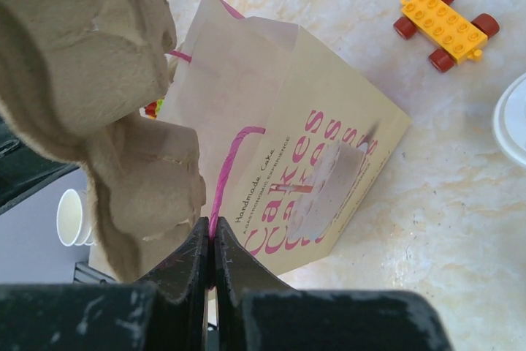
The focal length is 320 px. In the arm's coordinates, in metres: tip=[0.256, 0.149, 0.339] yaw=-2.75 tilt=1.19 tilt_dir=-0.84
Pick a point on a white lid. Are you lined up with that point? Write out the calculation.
White lid: pixel (512, 110)
Going straight down, the gripper lands at: (383, 233)
Offset right in the picture ≈ 0.128 m
Offset up in the picture ≈ 0.089 m
Picture right, in the arm's axes = (cos(yaw), sin(yaw)) = (cos(-2.75), sin(-2.75)) = (-0.924, -0.382)
Picture up, in the arm's axes = (-sin(yaw), cos(yaw)) = (0.382, -0.924)
Move = offset right × picture right + offset up × picture up = 0.128 × (-0.924, -0.382) + 0.089 × (0.382, -0.924) = (-0.084, -0.131) m
Target = tip + move = (0.256, 0.149) + (-0.084, -0.131) = (0.172, 0.018) m
Length of the move = √((-0.084)² + (-0.131)²) = 0.156 m
Lined up (within 0.02 m)? 0.156 ≥ 0.02, so no
